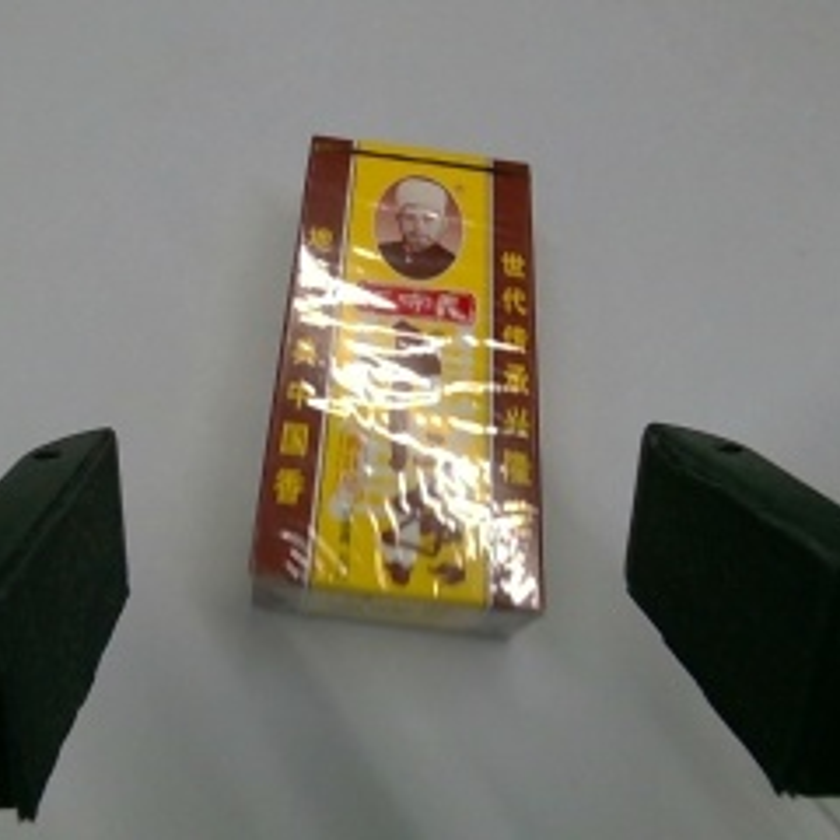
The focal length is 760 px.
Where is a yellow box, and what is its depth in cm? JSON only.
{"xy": [404, 386], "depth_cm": 16.7}
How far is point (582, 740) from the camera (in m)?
0.161
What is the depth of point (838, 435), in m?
0.199
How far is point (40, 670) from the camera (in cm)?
7.3
